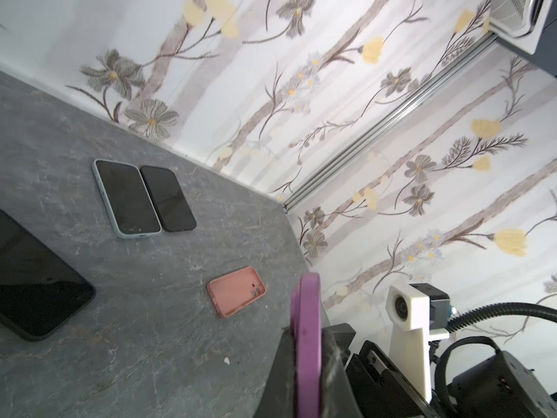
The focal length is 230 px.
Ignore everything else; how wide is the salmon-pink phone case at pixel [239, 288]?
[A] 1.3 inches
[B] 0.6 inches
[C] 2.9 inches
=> [C] 2.9 inches
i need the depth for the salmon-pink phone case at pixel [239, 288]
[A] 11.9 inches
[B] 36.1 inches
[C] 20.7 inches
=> [C] 20.7 inches
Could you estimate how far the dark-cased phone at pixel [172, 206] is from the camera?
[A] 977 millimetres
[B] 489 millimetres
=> [B] 489 millimetres
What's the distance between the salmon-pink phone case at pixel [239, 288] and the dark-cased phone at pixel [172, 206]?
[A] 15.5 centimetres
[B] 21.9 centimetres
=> [B] 21.9 centimetres
